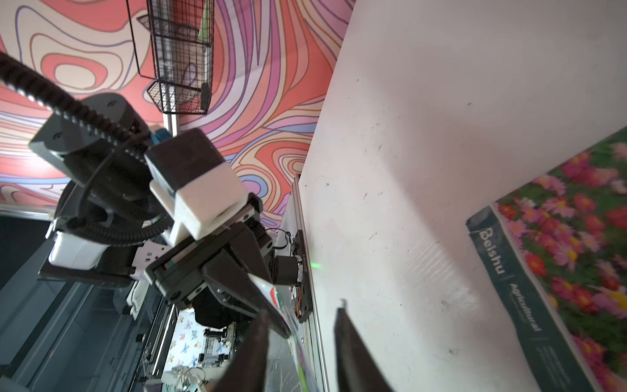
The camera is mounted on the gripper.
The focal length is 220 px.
Operator: On the wrist camera, does the arm need to shift up or down to be pointed dead at the mixed-flower packet?
Robot: up
Operator: gripper has to go right for the mixed-flower packet?
Robot: yes
Operator: Estimate how much forward motion is left before the fingertips draw level with the mixed-flower packet. No need to be exact.
Robot: 4 centimeters
